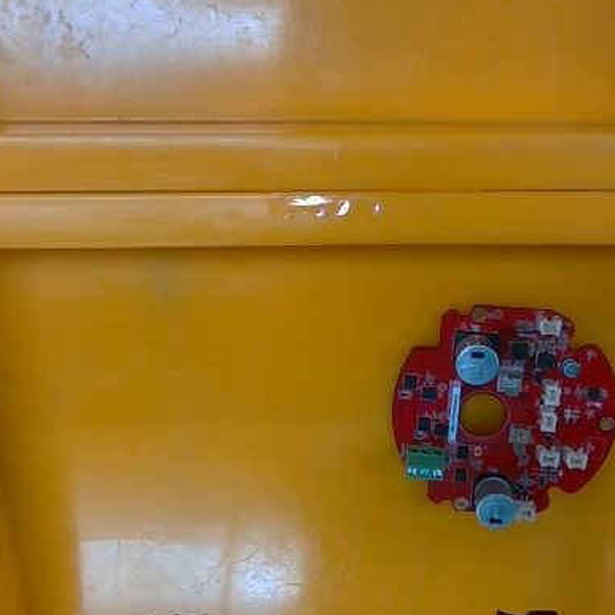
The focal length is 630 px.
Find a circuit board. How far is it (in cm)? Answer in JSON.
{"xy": [560, 411], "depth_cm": 25.4}
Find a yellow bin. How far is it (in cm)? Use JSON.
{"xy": [228, 164], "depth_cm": 17.1}
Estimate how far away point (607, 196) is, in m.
0.18
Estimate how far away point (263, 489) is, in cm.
27.4
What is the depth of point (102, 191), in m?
0.17
